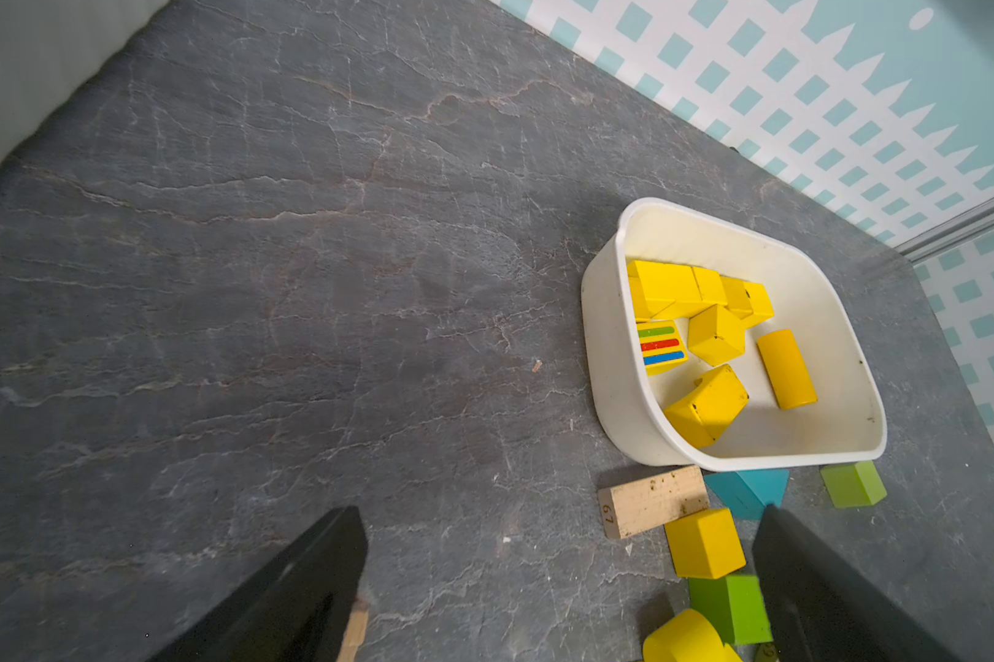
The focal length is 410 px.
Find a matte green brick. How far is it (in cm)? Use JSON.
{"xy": [854, 483], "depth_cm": 33.1}
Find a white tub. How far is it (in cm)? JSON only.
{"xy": [834, 429], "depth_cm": 32.6}
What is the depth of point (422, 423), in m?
0.207
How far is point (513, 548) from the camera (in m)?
0.204
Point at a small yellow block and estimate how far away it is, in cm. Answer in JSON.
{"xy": [703, 534], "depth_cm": 23.1}
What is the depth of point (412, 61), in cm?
30.8
